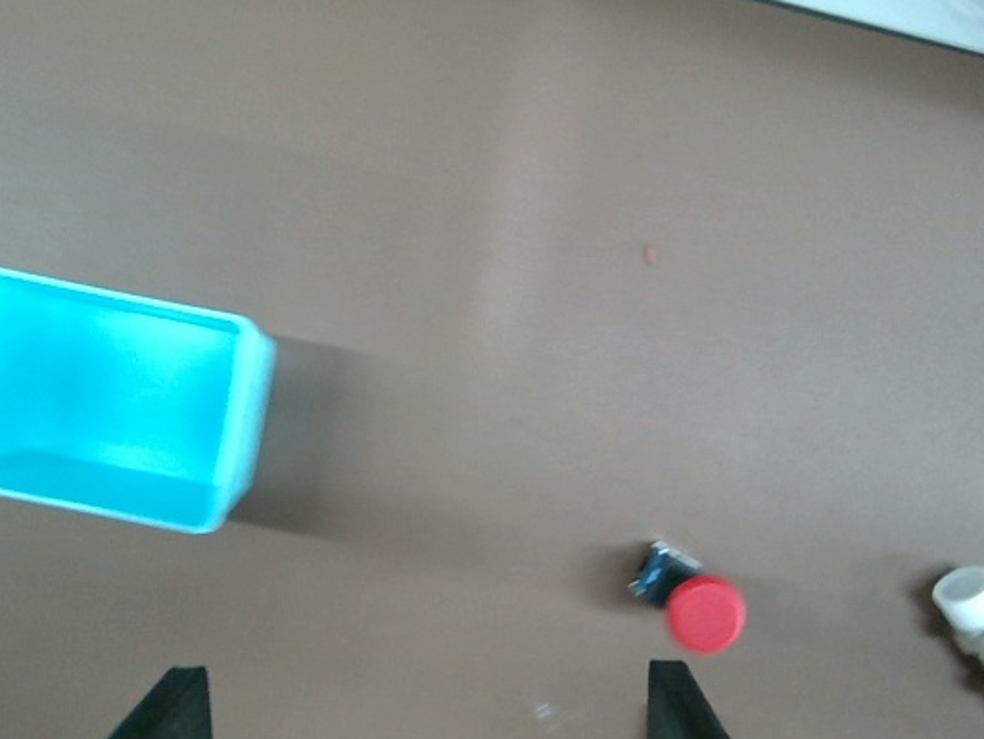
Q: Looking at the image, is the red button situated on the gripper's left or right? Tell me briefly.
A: It's right for the red button.
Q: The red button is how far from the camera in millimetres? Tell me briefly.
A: I'd estimate 360 millimeters.
